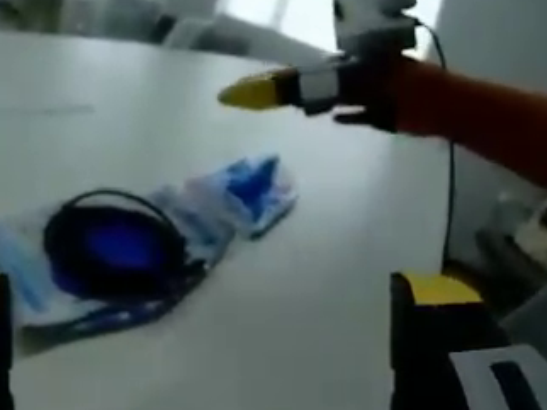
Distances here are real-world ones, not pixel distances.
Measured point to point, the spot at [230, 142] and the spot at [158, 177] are 22.2 cm apart.
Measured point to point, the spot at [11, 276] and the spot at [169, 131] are 40.3 cm apart.
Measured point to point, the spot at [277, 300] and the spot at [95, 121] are 37.6 cm apart.
